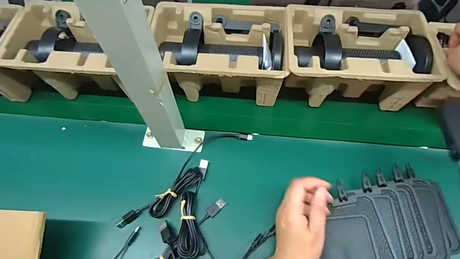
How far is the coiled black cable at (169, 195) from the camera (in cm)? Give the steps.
Edge pixels: (118, 227), (207, 164)
Actual size ~ 16.2 cm
Size in pixels = sqrt((207 - 118)**2 + (227 - 164)**2) = 109 px
Focal length ~ 280 px
Depth = focal length * actual size / size in pixels = 280 * 16.2 / 109 = 41.6 cm
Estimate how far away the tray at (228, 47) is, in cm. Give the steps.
Edge pixels: (159, 50), (286, 51)
Actual size ~ 22.2 cm
Size in pixels = sqrt((286 - 159)**2 + (51 - 50)**2) = 127 px
Depth = focal length * actual size / size in pixels = 280 * 22.2 / 127 = 48.9 cm
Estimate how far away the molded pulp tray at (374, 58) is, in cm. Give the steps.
Edge pixels: (287, 54), (445, 63)
Actual size ~ 27.0 cm
Size in pixels = sqrt((445 - 287)**2 + (63 - 54)**2) = 158 px
Depth = focal length * actual size / size in pixels = 280 * 27.0 / 158 = 47.8 cm
